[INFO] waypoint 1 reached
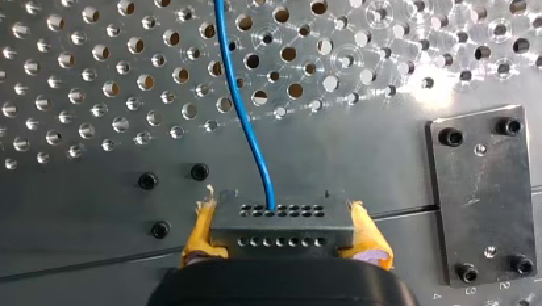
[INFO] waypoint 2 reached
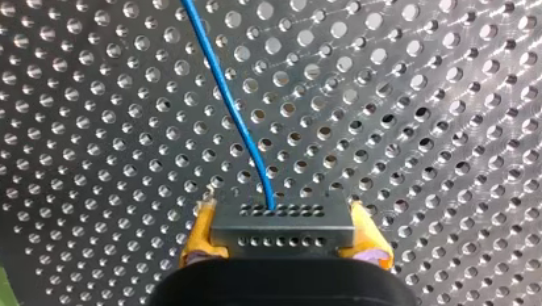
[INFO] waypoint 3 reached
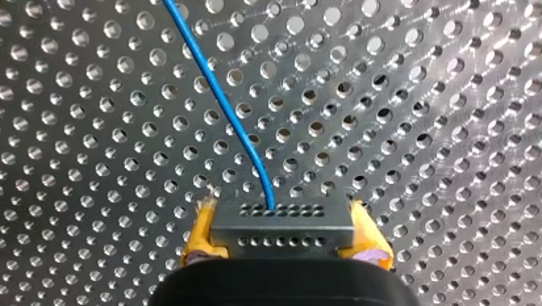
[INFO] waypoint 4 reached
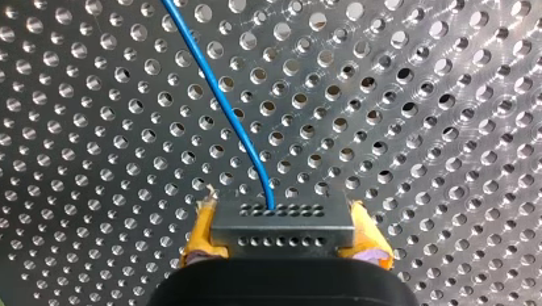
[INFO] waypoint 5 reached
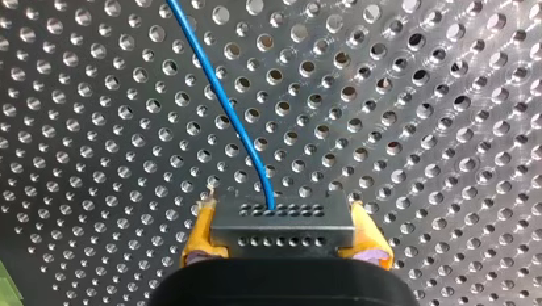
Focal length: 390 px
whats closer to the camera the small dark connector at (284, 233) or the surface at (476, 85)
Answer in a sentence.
The nearer to the camera, of the small dark connector at (284, 233) and the surface at (476, 85), is the small dark connector at (284, 233).
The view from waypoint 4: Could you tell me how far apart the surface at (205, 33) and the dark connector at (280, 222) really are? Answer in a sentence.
Measured point to point, the surface at (205, 33) and the dark connector at (280, 222) are 15.1 cm apart.
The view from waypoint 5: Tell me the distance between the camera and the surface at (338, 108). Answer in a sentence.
Looking through the camera, the surface at (338, 108) is about 23.8 cm away.
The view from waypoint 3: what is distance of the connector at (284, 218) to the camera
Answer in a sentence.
In camera coordinates, the connector at (284, 218) has a depth of 11.1 cm.
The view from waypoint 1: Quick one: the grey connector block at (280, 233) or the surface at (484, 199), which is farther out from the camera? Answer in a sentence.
Of the two, the surface at (484, 199) and the grey connector block at (280, 233), the farther is the surface at (484, 199).
